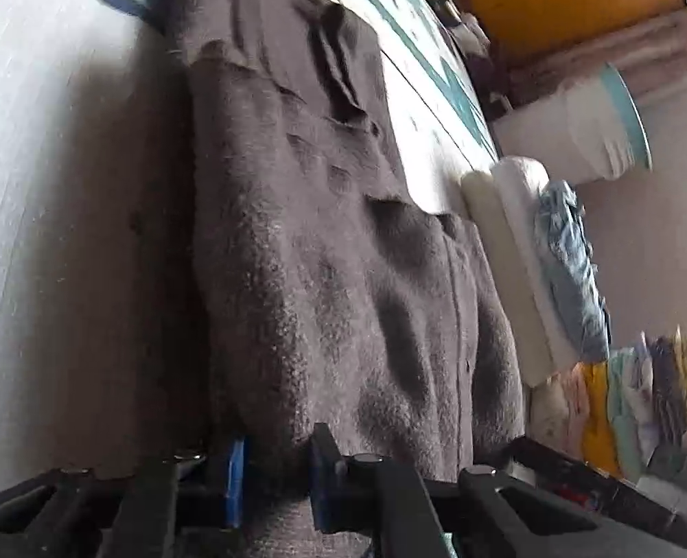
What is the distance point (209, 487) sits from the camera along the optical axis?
0.09 meters

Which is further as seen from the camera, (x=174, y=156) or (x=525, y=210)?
(x=525, y=210)

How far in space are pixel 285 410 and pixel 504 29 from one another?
1921mm

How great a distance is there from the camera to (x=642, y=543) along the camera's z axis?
64 mm

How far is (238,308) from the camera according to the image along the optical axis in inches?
5.69

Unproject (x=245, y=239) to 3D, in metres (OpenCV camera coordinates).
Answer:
(-0.030, -0.012, 0.153)

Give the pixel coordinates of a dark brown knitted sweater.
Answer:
[331, 257]

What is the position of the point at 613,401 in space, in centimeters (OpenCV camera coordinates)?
(37.0, 15.6, 60.7)

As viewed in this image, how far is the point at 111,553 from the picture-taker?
0.06 metres

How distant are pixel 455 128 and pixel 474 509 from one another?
2.635 feet

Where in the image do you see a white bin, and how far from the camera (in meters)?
[583, 127], 1.331 meters

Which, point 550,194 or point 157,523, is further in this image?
point 550,194

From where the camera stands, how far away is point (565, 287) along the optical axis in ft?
1.90

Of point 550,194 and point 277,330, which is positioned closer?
point 277,330

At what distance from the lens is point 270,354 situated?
0.14 metres

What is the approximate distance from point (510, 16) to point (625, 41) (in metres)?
0.51

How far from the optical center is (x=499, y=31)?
1.68m

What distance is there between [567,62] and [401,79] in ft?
4.82

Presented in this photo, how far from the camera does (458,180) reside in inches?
27.10
